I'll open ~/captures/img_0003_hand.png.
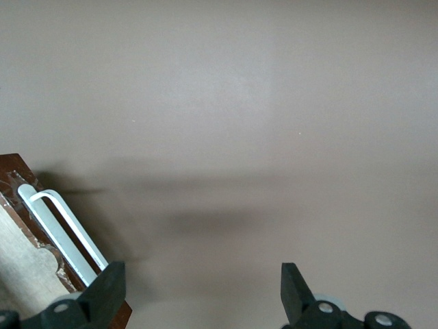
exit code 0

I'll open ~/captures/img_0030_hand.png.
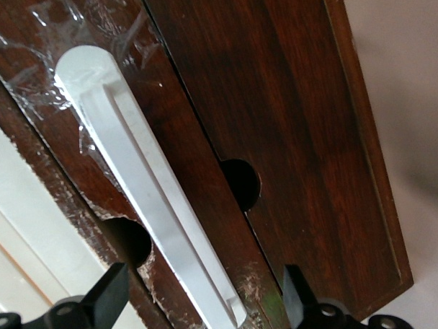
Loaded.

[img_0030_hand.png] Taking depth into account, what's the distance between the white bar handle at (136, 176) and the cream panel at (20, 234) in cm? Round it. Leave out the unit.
8

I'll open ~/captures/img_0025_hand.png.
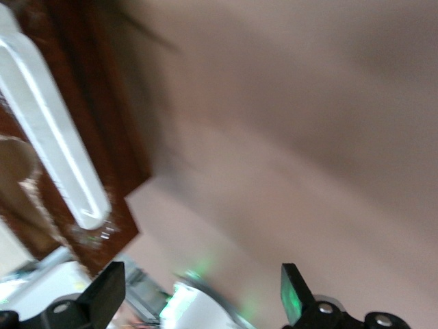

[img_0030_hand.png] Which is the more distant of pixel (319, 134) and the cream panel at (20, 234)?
pixel (319, 134)

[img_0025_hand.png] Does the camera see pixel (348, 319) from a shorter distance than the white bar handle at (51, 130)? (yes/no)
yes

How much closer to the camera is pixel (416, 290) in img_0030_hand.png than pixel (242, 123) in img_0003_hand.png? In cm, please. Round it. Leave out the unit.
27

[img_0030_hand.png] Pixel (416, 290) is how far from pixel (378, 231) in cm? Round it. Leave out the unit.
9

